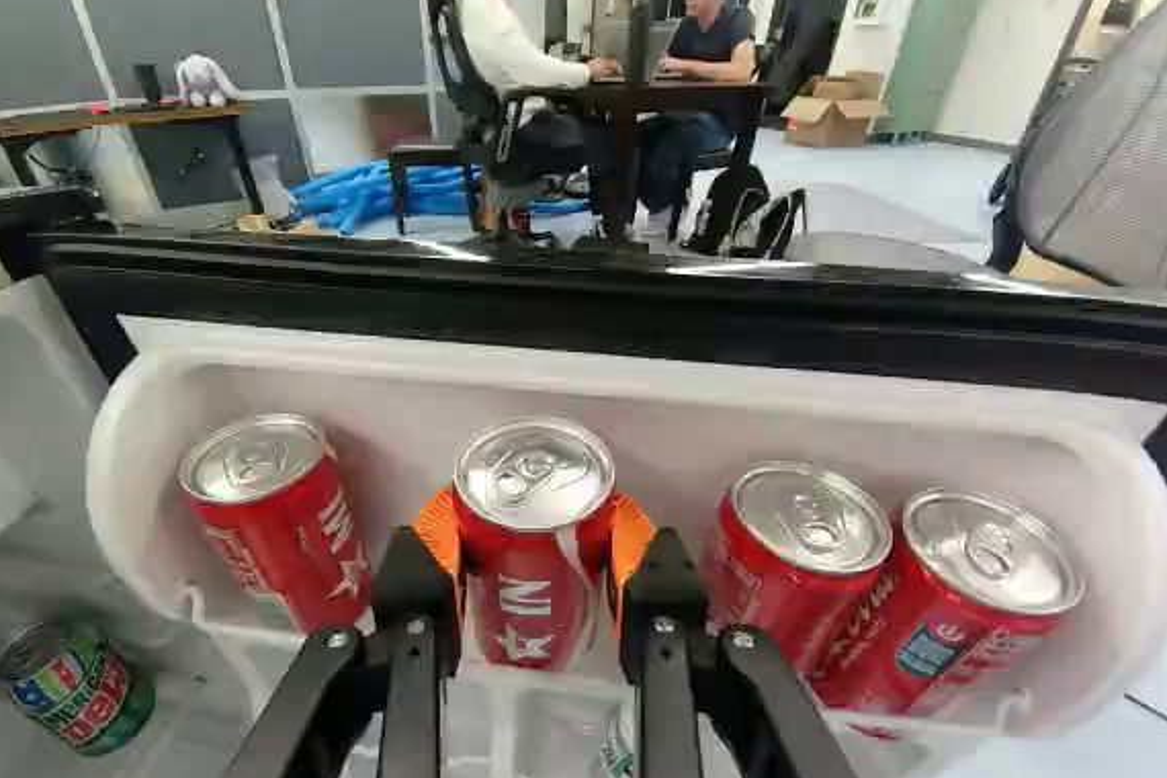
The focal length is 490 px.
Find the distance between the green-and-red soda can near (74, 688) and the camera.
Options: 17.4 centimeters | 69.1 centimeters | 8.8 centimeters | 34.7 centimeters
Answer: 34.7 centimeters
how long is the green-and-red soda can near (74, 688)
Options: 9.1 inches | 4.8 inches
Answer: 4.8 inches
